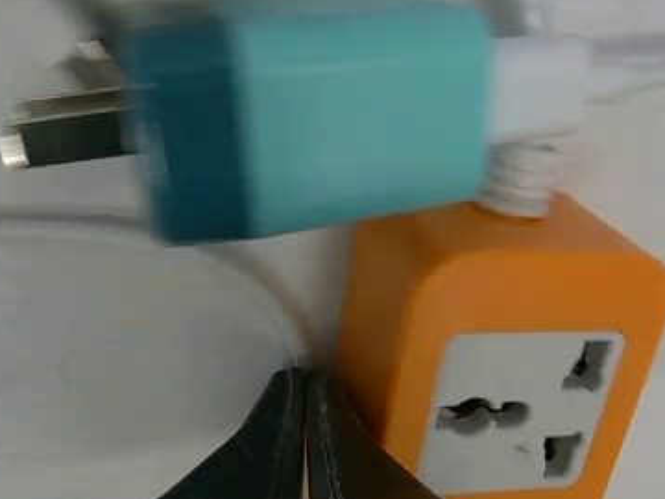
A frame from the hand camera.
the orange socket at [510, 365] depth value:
0.121 m
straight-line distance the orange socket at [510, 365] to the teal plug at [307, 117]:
0.059 m
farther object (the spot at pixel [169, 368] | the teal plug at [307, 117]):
The spot at pixel [169, 368]
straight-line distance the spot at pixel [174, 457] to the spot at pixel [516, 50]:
0.102 m
